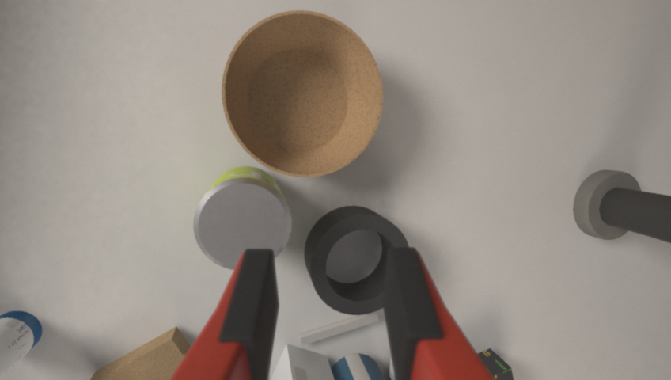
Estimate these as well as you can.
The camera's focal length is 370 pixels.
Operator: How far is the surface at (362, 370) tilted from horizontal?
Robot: 90 degrees
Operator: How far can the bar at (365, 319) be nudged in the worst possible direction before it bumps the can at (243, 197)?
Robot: 12.8 centimeters
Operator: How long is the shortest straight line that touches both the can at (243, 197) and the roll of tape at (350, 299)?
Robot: 4.0 centimeters
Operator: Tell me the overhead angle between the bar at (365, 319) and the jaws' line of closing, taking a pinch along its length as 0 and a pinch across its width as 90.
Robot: 12 degrees
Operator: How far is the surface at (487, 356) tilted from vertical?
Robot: 0 degrees
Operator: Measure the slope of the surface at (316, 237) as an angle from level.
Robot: 89 degrees
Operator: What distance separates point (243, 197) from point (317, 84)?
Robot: 16.3 centimeters
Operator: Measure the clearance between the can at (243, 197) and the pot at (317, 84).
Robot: 0.8 centimeters
